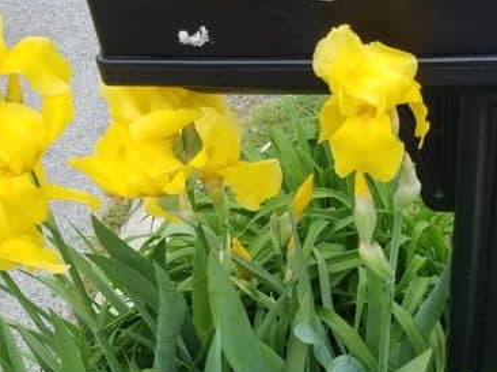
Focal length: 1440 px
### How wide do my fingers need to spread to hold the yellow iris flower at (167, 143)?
0.1m or so.

